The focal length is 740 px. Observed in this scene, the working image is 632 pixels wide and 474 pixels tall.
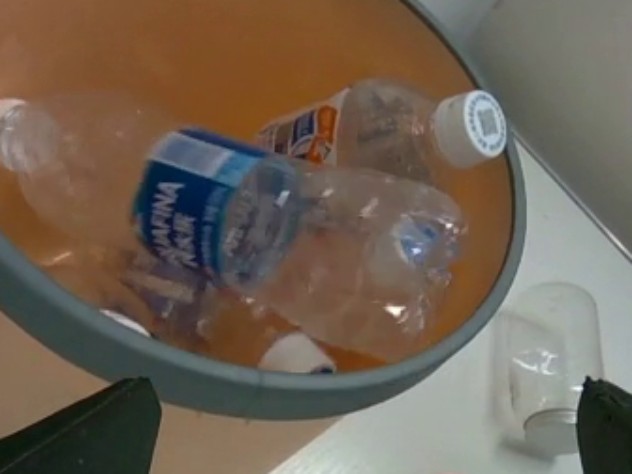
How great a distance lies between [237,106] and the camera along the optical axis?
430 mm

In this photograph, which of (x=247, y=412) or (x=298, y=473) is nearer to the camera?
(x=247, y=412)

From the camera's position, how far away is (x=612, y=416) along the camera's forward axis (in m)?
0.119

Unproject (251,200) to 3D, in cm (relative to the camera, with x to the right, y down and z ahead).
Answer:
(-2.4, -1.4, 29.3)

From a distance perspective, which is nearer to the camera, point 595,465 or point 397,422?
point 595,465

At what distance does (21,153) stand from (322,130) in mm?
130

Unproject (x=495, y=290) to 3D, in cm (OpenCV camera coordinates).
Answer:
(7.0, 2.1, 28.1)

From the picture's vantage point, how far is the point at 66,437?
11.3cm

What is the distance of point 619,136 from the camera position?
76.1 centimetres

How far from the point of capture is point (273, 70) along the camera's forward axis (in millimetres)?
408

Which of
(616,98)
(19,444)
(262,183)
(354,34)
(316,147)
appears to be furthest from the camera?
(616,98)

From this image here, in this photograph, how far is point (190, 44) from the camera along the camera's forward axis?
1.286ft

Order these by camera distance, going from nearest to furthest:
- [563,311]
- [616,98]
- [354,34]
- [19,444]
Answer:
[19,444] → [354,34] → [563,311] → [616,98]

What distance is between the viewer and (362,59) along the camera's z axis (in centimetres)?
38.4

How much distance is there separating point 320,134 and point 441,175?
57 mm

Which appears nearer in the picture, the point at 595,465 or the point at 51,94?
the point at 595,465

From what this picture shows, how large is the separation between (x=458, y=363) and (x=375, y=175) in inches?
11.89

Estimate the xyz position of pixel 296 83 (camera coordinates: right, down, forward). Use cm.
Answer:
(-1.0, -8.2, 41.0)

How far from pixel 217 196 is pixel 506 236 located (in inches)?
4.71

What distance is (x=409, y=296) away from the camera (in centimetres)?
29.9

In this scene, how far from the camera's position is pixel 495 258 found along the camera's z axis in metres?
0.301

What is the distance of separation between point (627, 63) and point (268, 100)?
0.465 metres

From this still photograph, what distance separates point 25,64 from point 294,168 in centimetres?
11.9
